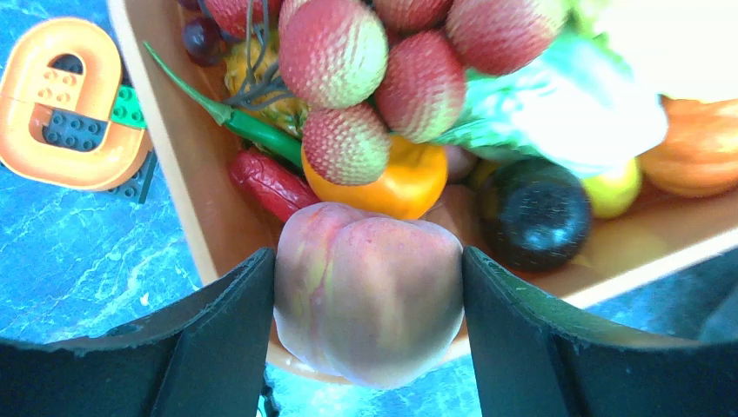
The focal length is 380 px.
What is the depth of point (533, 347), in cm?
7.8
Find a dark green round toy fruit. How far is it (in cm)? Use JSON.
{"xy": [533, 206], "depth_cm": 19.4}
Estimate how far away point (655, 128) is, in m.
0.200
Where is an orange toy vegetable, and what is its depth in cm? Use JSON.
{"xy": [690, 165], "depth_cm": 21.2}
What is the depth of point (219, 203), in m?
0.199
